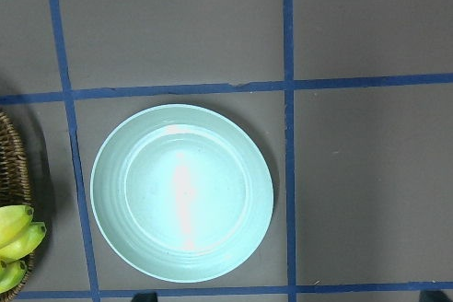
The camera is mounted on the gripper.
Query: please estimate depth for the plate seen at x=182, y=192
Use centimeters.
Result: around 48.0 cm
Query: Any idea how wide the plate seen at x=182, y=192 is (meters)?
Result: around 0.197 m
